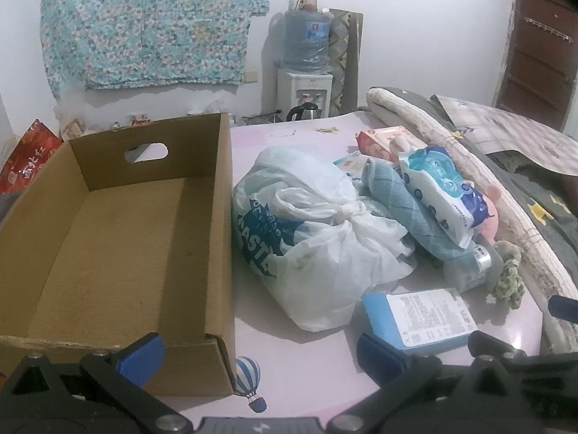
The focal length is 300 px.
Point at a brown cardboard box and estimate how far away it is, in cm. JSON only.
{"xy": [109, 251], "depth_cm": 36.6}
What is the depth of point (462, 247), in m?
0.291
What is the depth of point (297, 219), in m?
0.283
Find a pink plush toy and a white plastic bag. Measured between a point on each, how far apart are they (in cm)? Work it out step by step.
Pink plush toy: pixel (488, 228), depth ≈ 31.7 cm
White plastic bag: pixel (318, 250), depth ≈ 26.6 cm
Difference across the image ≈ 25.8 cm
Depth difference = 31.7 - 26.6 = 5.1 cm
Total distance = √(difference across the image² + depth difference²) = √(25.8² + 5.1²) = 26.3 cm
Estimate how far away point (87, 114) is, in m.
1.429
